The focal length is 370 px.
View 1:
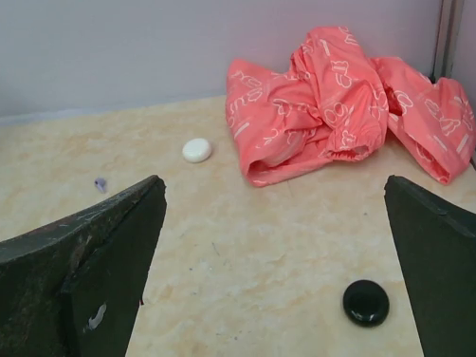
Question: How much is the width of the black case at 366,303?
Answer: 4.9 centimetres.

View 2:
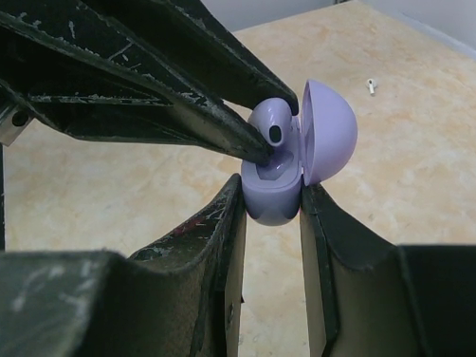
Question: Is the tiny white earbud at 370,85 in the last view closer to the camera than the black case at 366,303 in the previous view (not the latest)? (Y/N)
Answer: N.

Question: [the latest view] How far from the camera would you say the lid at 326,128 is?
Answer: 11.7 centimetres.

